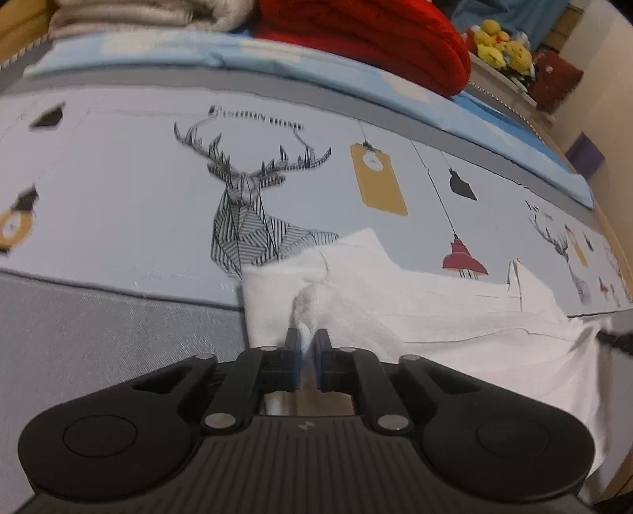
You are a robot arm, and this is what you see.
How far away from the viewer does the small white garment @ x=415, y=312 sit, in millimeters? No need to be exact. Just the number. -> 233
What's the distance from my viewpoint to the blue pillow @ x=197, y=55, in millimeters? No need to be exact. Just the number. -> 389
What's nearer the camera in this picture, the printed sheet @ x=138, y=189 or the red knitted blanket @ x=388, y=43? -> printed sheet
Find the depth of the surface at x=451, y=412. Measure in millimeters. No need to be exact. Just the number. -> 60
